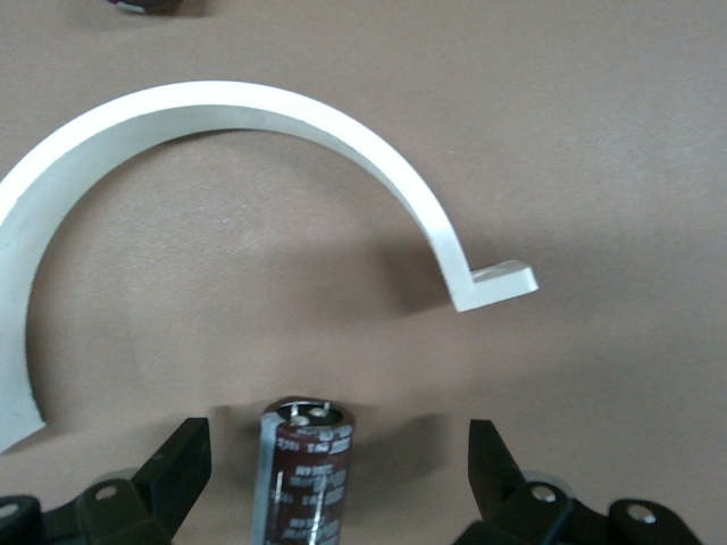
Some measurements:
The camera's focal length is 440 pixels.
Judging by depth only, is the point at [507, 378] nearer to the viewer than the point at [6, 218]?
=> Nope
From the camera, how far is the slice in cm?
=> I can't spot any slice.
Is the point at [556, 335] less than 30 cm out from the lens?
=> Yep
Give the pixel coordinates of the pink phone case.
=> There isn't a pink phone case in this view.
